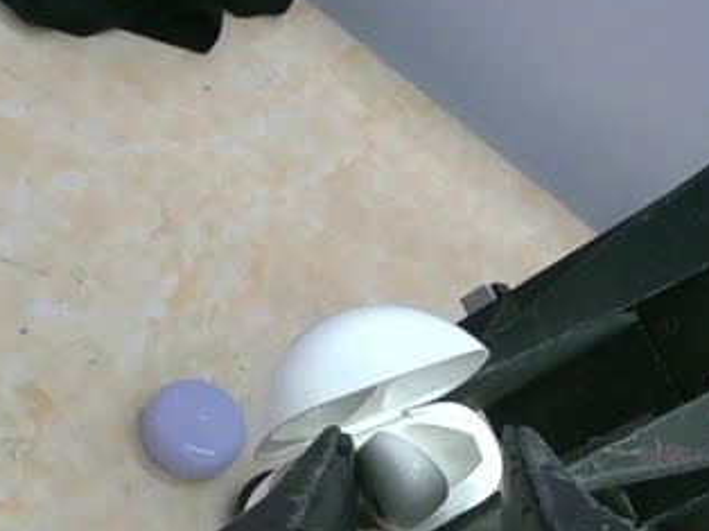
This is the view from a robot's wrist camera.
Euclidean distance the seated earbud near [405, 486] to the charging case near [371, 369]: 2.0 cm.
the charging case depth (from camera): 14.9 cm.
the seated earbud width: 1.6 cm.
